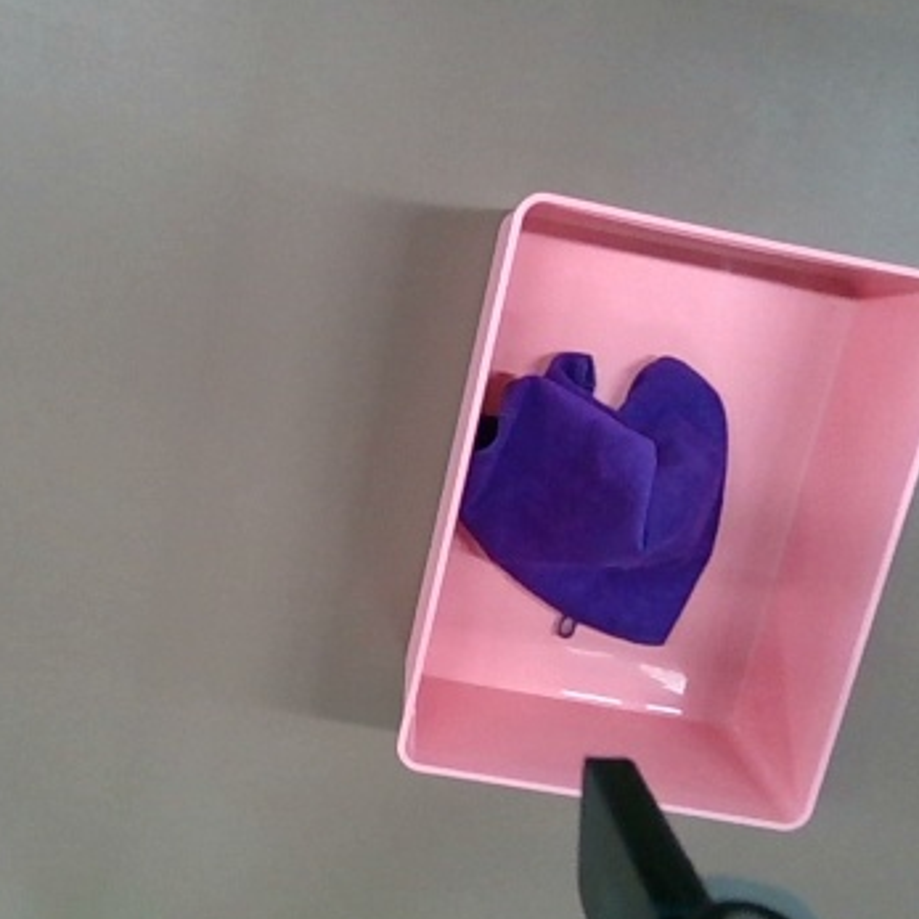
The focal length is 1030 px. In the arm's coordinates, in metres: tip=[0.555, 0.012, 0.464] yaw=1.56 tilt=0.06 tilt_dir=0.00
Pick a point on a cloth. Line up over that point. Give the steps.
Cloth: at (605, 496)
Spot straight below the gripper: (332, 366)
Offset right in the image: about 0.153 m
Offset up in the image: about -0.065 m
Image right, in the arm's axes = (cos(yaw), sin(yaw)) = (cos(1.56), sin(1.56)) = (0.011, 1.000)
Image up, in the arm's axes = (-sin(yaw), cos(yaw)) = (-1.000, 0.011)
Move = offset right * image right + offset up * image up = 0.153 * (0.011, 1.000) + (-0.065) * (-1.000, 0.011) = (0.067, 0.152) m
Target = tip + move = (0.555, 0.012) + (0.067, 0.152) = (0.622, 0.164) m
Length of the move = sqrt(0.067^2 + 0.152^2) = 0.166 m
Lined up before the move (within 0.02 m)? 0.166 >= 0.02, so no
